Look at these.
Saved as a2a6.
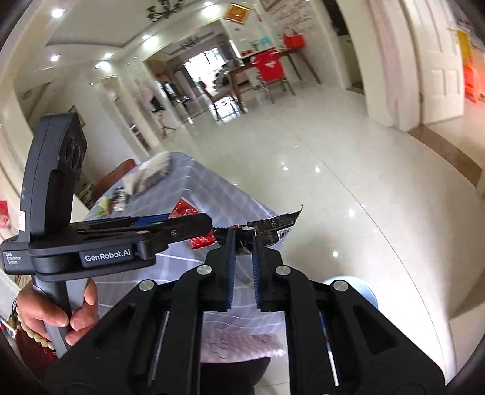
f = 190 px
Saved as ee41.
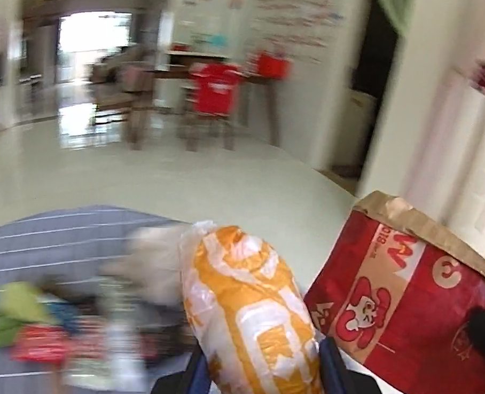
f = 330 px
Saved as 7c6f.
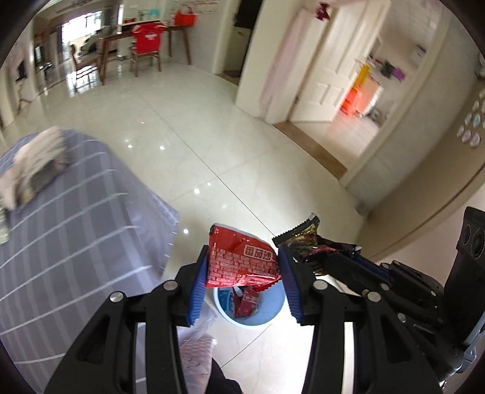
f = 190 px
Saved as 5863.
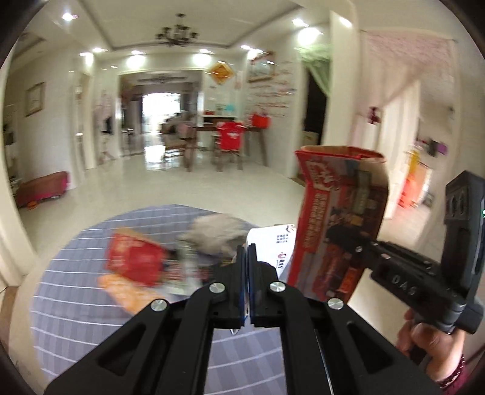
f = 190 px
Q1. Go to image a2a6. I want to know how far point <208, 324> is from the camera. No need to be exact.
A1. 0.3 meters.

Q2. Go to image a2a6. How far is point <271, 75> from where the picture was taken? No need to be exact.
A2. 2.4 meters.

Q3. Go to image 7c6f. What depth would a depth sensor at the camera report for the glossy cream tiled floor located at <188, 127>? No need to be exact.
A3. 1.3 meters.

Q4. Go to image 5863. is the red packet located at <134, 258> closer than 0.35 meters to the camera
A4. Yes.

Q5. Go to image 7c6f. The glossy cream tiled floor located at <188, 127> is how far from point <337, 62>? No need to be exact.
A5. 1.5 meters.

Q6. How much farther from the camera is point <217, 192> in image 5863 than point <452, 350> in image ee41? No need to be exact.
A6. 2.1 meters.

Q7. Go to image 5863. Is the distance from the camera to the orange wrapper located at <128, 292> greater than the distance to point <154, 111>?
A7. No.

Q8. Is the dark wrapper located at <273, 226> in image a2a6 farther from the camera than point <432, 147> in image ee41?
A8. No.

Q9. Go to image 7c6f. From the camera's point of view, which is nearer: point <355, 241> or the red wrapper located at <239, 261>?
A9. The red wrapper located at <239, 261>.

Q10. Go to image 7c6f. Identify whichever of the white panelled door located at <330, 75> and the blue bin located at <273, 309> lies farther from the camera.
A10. The white panelled door.

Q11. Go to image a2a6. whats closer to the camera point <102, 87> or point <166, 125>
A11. Point <102, 87>.

